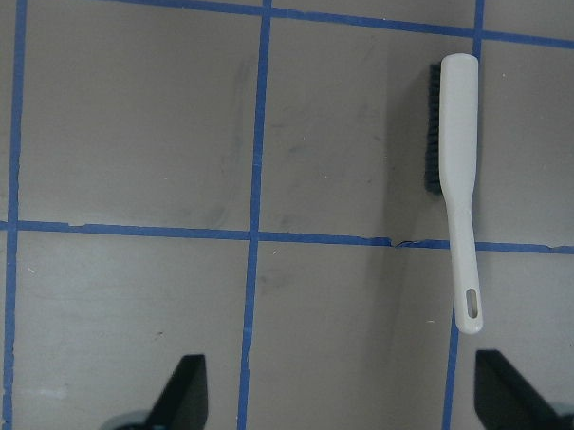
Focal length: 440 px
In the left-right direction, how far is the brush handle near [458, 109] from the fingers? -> 13.8cm right
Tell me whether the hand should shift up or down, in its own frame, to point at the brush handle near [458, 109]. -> up
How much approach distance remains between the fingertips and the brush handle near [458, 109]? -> approximately 29.4cm
